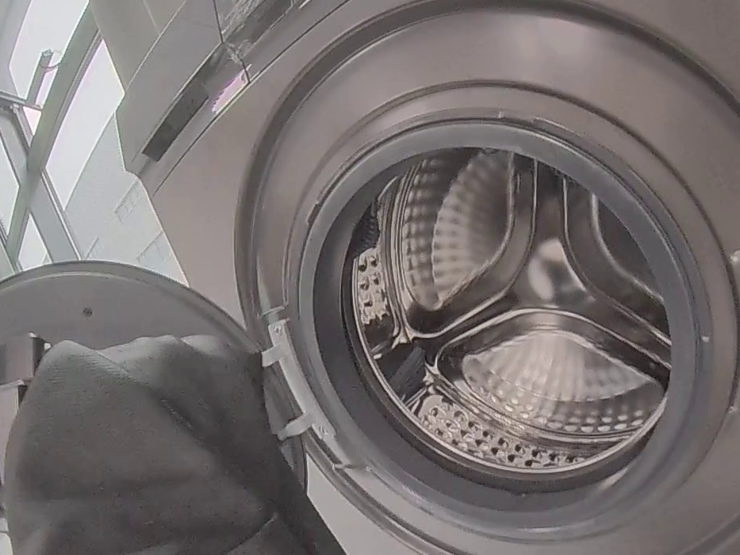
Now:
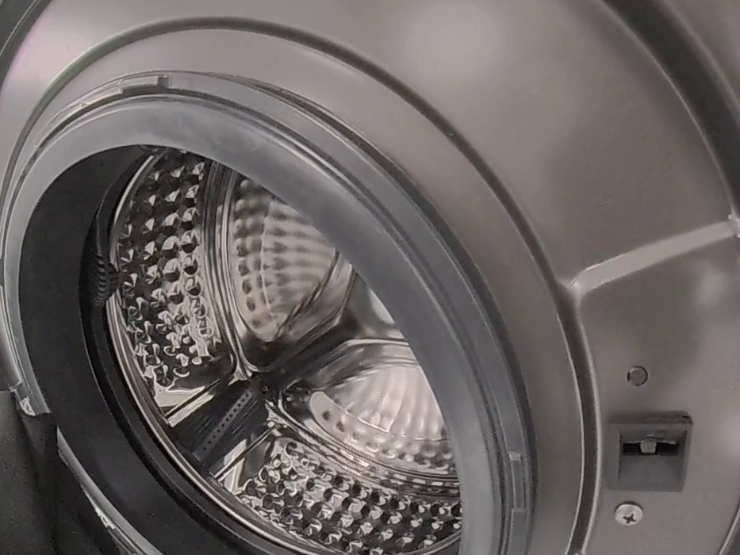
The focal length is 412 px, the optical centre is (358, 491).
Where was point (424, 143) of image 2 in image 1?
[673, 186]
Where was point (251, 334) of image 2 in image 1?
[417, 305]
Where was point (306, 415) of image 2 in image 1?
[458, 375]
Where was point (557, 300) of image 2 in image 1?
[724, 259]
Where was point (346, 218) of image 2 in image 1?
[635, 214]
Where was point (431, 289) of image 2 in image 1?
[672, 253]
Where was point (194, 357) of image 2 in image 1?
[370, 318]
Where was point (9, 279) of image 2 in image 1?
[320, 217]
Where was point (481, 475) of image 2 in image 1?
[685, 352]
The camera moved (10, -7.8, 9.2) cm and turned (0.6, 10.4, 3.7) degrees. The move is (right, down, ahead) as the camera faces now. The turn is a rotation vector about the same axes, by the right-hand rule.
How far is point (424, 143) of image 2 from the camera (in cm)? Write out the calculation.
Match in image 1: (673, 186)
Lens distortion: too large to triangulate
Estimated depth ≈ 7.4 cm
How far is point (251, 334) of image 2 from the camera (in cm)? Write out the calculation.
Match in image 1: (417, 305)
Lens distortion: too large to triangulate
Estimated depth ≈ 50.1 cm
